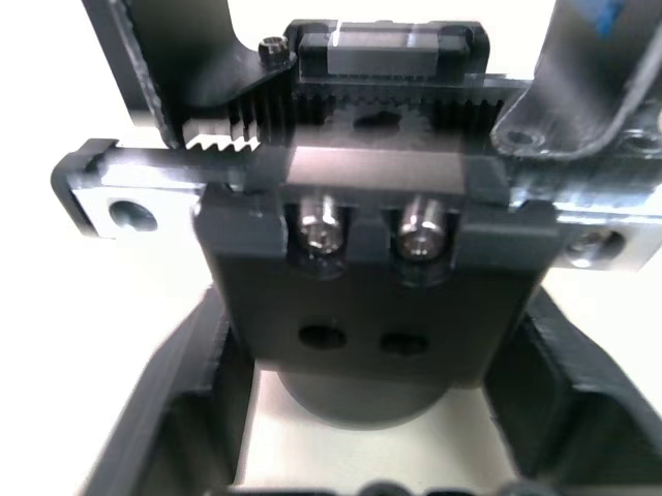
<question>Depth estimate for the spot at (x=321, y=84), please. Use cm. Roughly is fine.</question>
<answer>7</answer>
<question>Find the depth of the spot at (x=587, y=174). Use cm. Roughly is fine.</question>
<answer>5</answer>
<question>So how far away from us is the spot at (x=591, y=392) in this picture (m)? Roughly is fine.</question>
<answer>0.06</answer>
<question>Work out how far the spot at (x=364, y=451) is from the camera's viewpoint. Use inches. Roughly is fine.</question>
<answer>3</answer>
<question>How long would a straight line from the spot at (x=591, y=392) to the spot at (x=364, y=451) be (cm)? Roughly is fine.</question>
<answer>5</answer>
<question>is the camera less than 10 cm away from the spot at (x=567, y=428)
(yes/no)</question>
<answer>Yes.</answer>
